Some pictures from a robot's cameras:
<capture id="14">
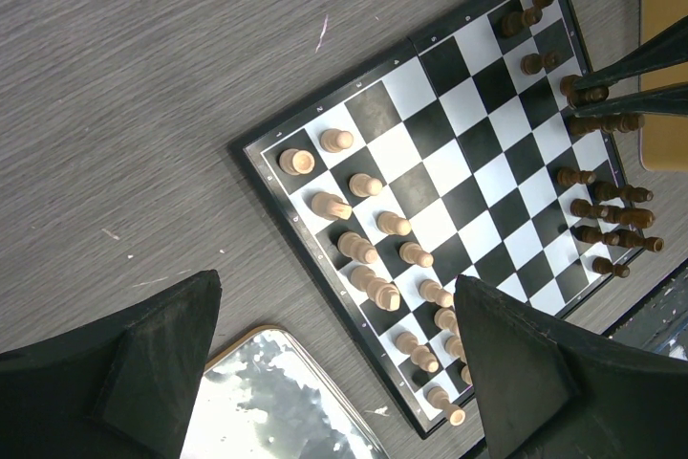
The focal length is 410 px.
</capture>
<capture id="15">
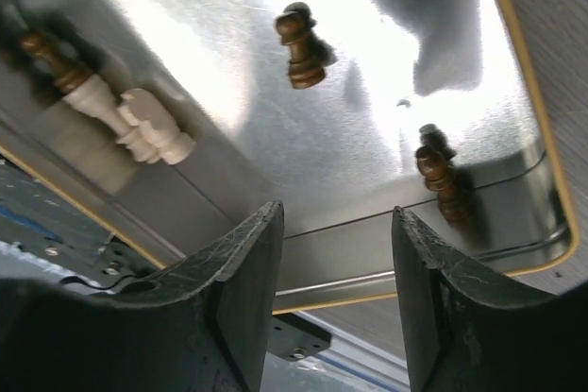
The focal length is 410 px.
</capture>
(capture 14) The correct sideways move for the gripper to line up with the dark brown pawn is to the right.
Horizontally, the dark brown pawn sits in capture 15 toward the left.
